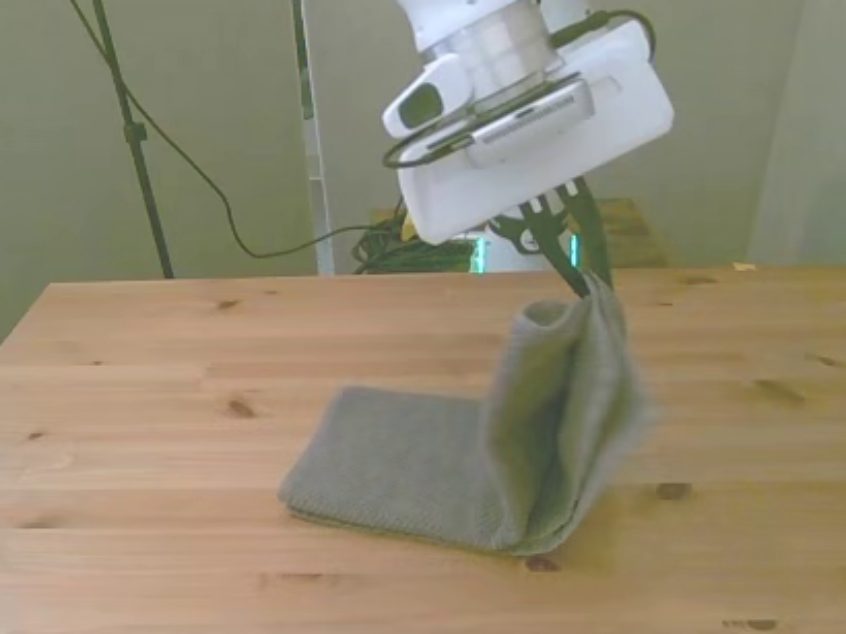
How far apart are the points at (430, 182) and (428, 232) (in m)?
0.04
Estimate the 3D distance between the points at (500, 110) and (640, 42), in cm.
11.1
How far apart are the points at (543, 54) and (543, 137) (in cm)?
5.6
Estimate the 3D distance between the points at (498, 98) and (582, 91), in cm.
6.2
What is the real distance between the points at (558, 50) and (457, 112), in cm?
8.5
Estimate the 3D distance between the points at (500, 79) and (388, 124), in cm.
8.1
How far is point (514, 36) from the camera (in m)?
0.53
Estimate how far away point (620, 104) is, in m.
0.56
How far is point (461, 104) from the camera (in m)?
0.55
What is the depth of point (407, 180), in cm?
57.6
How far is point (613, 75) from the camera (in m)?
0.56
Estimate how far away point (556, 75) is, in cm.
55.8
